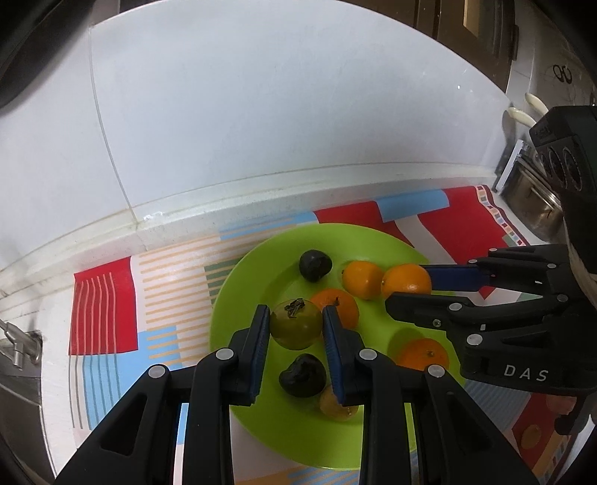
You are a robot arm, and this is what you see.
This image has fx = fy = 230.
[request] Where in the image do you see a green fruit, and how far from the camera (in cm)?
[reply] x=295, y=324, 10.6 cm
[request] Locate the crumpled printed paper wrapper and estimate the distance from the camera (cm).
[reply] I don't see the crumpled printed paper wrapper anywhere in the frame.
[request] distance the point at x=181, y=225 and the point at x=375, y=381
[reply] Approximately 20.8 cm.
